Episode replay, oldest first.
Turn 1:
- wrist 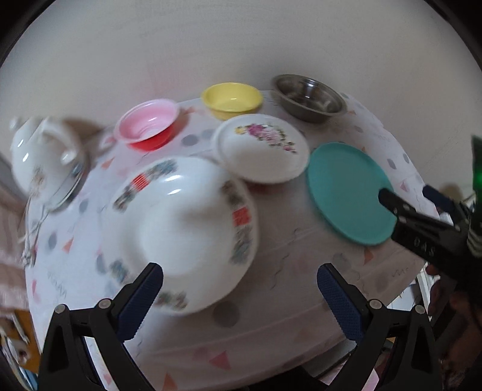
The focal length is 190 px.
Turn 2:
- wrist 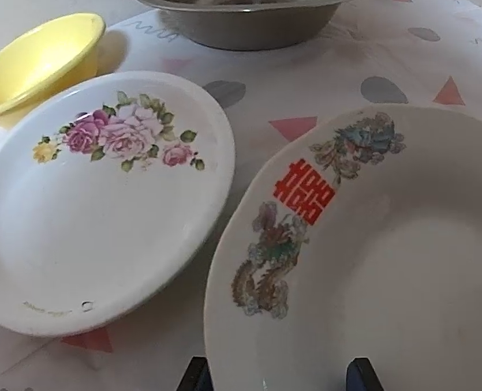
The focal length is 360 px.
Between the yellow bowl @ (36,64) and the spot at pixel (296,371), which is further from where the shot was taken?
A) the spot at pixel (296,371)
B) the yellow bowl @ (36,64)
B
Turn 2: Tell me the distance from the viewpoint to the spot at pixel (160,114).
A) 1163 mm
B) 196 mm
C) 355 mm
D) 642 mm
B
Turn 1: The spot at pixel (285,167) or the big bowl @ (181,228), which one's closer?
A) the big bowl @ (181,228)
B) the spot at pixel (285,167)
A
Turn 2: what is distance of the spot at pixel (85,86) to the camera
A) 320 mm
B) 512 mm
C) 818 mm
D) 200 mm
D
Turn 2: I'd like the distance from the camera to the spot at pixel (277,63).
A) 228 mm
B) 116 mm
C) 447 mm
A
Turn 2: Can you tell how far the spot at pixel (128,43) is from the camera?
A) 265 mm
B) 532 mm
A
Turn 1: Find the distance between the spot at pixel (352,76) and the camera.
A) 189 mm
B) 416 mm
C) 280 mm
B
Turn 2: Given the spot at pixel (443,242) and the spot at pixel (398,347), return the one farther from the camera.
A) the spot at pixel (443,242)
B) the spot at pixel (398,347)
A
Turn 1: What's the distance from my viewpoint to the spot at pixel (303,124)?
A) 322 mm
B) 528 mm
A
